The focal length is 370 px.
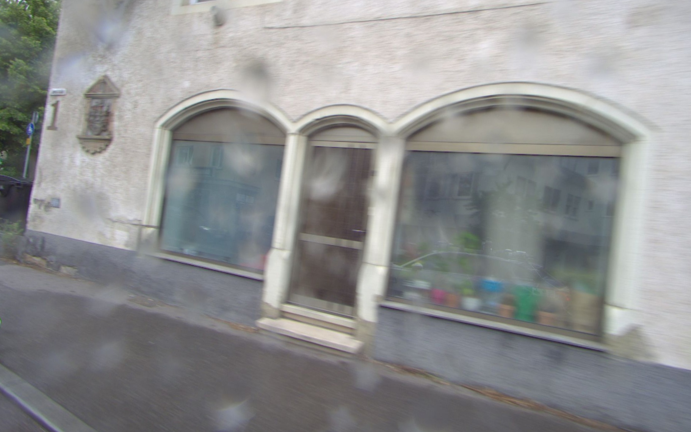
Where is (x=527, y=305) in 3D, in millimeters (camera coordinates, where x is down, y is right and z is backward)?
(864, 1825, -3702)

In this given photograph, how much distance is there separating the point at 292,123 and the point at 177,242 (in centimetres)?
279

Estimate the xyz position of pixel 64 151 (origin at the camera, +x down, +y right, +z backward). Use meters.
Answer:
(-1.04, -4.72, -6.38)

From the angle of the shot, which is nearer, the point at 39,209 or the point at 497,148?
the point at 497,148

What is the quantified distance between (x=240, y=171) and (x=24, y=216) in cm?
543

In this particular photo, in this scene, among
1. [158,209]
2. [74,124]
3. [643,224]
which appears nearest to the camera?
[643,224]

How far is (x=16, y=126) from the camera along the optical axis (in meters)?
13.9

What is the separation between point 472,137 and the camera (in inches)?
156

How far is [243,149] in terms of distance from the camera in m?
5.68

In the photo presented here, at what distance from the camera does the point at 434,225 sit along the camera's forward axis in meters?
4.55

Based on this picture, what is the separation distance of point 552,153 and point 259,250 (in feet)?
12.7

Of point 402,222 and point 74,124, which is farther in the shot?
point 74,124

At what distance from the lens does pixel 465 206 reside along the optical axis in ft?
13.9

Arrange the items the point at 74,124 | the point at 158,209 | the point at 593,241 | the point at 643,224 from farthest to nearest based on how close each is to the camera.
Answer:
1. the point at 74,124
2. the point at 158,209
3. the point at 593,241
4. the point at 643,224

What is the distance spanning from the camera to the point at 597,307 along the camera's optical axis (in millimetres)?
3514

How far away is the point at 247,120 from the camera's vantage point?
5068 millimetres

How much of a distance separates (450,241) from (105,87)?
18.9ft

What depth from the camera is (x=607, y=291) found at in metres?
3.45

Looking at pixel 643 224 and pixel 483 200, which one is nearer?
pixel 643 224

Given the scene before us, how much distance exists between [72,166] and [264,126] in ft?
12.1

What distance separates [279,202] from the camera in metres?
5.21

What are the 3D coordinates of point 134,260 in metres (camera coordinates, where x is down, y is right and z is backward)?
(0.63, -3.09, -5.53)

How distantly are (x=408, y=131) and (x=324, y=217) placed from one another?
1842mm
